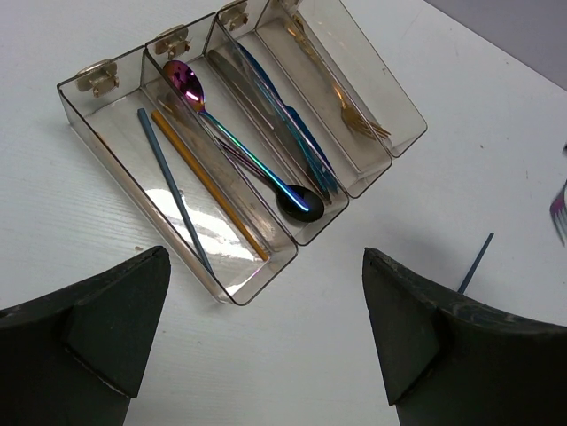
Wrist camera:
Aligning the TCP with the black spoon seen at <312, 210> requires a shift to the right.
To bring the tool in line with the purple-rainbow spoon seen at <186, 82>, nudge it left.
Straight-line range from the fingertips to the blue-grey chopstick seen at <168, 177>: 0.222 m.
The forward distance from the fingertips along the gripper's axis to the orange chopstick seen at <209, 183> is 0.169 m.
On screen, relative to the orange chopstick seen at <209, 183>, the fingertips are lower.
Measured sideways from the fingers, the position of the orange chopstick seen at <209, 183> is 0.065 m left.
